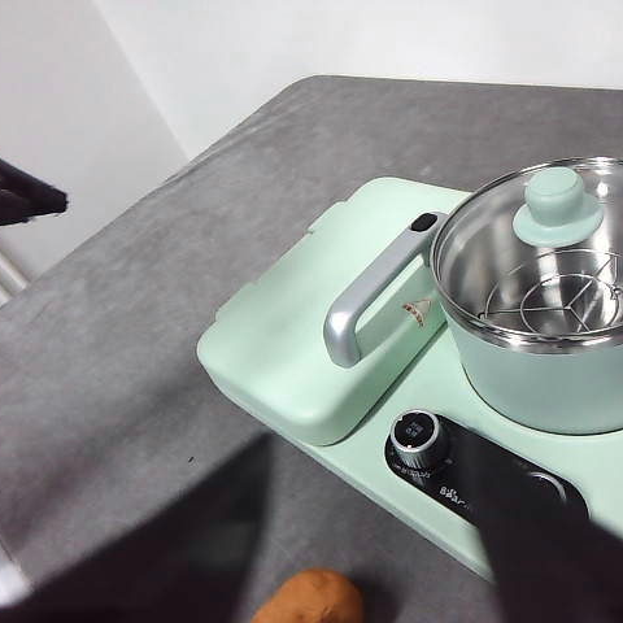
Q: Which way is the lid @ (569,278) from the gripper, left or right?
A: right
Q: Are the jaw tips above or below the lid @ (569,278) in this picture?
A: below
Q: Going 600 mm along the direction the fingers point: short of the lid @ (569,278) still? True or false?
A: false
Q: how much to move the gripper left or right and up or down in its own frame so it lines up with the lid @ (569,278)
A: 133 mm right, 47 mm down
